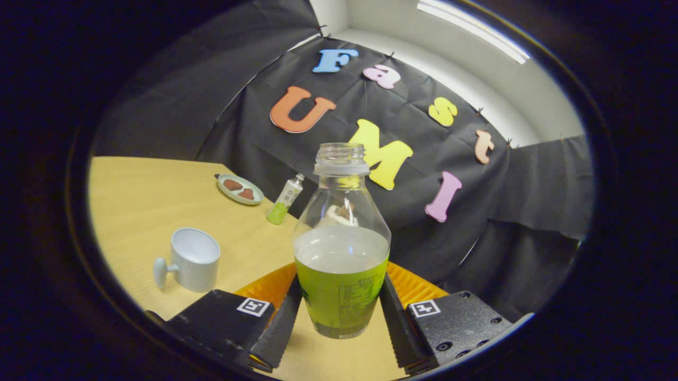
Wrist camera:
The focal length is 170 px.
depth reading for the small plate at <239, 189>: 61.4 centimeters.
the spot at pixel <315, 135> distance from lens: 78.2 centimeters.
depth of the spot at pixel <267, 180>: 76.5 centimeters.
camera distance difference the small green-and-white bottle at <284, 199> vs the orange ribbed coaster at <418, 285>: 45.1 centimeters.
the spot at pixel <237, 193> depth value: 57.1 centimeters.
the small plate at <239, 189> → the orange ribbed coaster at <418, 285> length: 71.7 centimeters.
